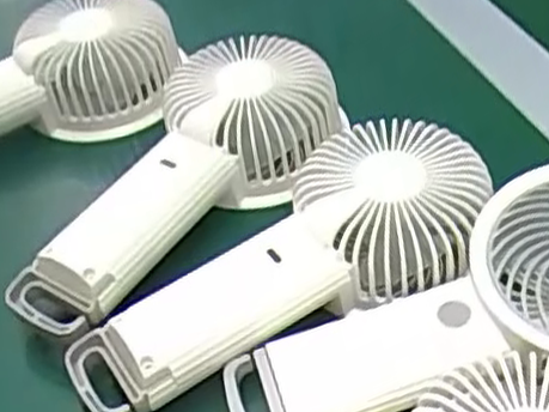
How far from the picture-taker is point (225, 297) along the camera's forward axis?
0.333m

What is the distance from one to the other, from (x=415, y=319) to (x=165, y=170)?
13.5cm

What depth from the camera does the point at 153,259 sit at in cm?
37.9

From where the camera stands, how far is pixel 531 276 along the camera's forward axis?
31.7cm

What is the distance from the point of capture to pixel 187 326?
322 mm

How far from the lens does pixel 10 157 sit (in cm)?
44.7

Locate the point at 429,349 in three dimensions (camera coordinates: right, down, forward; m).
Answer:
(0.054, 0.050, 0.303)

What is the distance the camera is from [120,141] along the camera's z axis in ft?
1.482

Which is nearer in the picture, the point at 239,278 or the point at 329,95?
the point at 239,278

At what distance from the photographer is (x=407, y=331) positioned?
12.42 inches

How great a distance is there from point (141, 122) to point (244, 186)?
85 millimetres

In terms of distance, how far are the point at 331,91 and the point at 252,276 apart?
114mm

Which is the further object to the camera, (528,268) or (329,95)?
(329,95)

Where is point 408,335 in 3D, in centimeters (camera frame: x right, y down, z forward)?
(4.8, 4.7, 31.4)

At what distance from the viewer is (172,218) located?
0.385 m

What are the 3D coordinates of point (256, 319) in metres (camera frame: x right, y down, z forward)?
(-0.007, 0.042, 0.328)

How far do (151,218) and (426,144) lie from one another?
0.399 feet

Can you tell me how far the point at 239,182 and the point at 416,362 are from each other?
0.133 m

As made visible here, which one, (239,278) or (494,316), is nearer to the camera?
(494,316)

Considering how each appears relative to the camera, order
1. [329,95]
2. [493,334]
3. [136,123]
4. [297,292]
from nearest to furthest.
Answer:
[493,334], [297,292], [329,95], [136,123]

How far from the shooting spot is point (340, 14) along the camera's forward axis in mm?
684

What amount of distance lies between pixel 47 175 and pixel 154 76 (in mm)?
88

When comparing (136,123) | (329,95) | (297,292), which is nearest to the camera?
(297,292)
